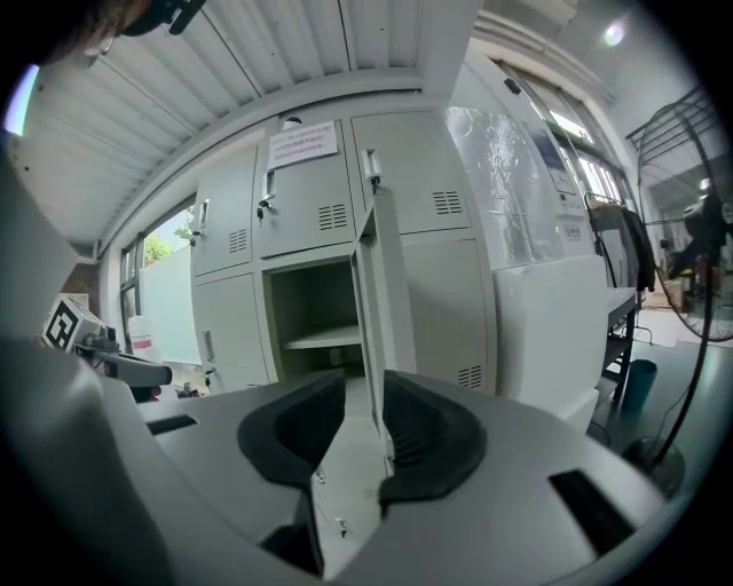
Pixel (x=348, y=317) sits 76.7 centimeters from the camera.
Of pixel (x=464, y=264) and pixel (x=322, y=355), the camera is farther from pixel (x=322, y=355).
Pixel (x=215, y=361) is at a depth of 42.2 centimeters.
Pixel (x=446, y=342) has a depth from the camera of 37.4 centimeters.
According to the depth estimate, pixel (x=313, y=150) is 40.5 centimeters from the camera.
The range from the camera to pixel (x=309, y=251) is 40.8 centimeters.
